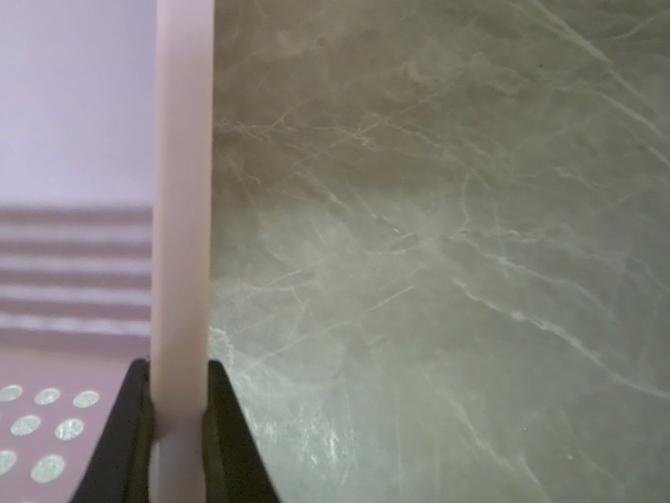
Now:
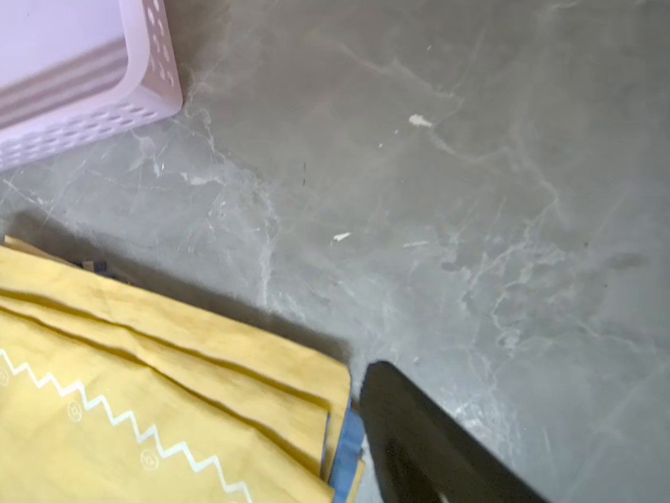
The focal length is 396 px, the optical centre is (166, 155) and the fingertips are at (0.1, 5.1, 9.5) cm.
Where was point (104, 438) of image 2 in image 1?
out of view
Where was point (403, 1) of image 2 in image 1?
[557, 382]
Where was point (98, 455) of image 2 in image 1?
out of view
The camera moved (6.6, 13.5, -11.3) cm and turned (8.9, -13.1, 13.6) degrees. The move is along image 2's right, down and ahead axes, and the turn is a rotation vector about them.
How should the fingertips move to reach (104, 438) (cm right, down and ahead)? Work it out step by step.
Match in image 1: out of view, so can't triangulate
Depth: about 22.9 cm
Right of the camera: about -3.6 cm
Down from the camera: about 15.3 cm
Offset = (right, down, depth) - fingertips = (-3.6, 15.3, 22.9) - (0.1, 5.1, 9.5) = (-3.7, 10.2, 13.4) cm
Is that point where the fingertips would close? no
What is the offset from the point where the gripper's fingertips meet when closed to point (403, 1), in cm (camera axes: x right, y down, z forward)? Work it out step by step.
Match in image 1: (557, 382)
Lens distortion: small
Without the rotation = (557, 382) rotated by (-8.9, 13.1, -13.6) degrees = (949, 414)
Shift in x = 949 - 403 = 546 px
Pixels from centre = 949 - 166 = 783 px
Depth = (focal length * move right - pixels from centre * move ahead) / shift = (396 * 6.6 - 783 * (-11.3)) / 546 = (2613.6 - (-8847.9)) / 546 = 11461.5 / 546 = 21.0 cm
Right of the camera: about 12.5 cm
Down from the camera: about -7.6 cm
Offset = (right, down, depth) - fingertips = (12.5, -7.6, 21.0) - (0.1, 5.1, 9.5) = (12.4, -12.7, 11.5) cm
Is that point where the fingertips would close? no
